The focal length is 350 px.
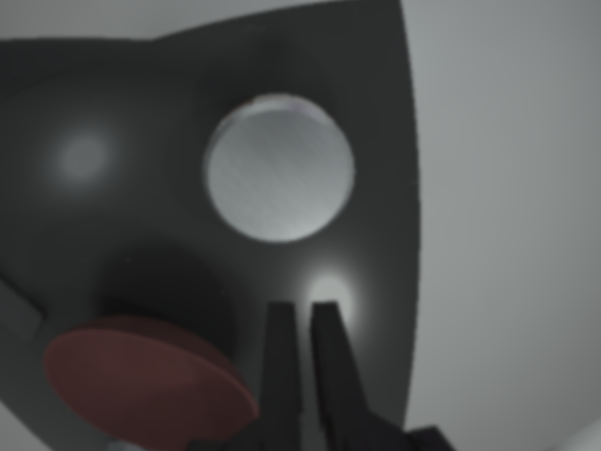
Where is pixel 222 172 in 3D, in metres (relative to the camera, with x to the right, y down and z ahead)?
(-0.042, -0.028, 0.183)

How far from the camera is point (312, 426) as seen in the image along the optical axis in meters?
0.374

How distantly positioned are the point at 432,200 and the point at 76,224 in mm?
1240

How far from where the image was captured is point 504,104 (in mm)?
1107

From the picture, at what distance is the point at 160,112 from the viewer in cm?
19.7

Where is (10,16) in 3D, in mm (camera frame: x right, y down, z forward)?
(-1048, -730, 787)

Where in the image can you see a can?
(278, 170)

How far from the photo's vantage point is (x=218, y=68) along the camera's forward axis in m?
0.188

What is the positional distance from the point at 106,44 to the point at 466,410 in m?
2.797

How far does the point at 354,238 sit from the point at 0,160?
0.924 ft

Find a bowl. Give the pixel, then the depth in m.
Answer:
(148, 382), 0.312 m

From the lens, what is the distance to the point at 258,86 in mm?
195

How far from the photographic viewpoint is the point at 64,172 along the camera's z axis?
0.209 metres

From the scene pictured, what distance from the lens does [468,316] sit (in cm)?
159.9

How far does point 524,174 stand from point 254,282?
1.407m

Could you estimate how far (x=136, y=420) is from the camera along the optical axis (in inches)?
11.82
